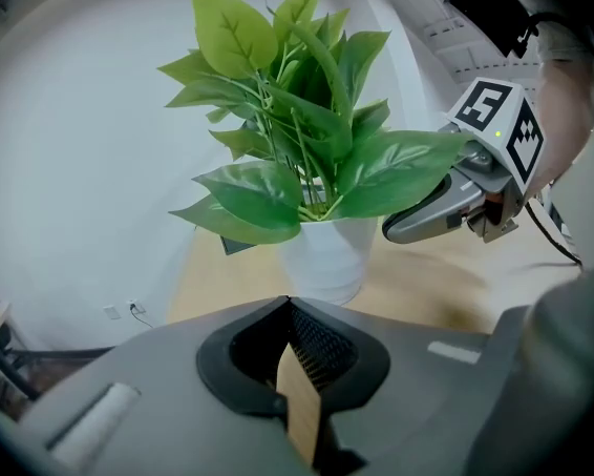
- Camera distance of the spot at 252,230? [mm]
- Approx. 103 mm.
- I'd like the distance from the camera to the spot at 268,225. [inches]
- Approx. 4.0 in.
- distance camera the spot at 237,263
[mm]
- Approx. 238 mm.
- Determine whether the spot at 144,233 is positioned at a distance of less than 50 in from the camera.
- Yep.
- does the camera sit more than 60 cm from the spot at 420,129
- Yep.
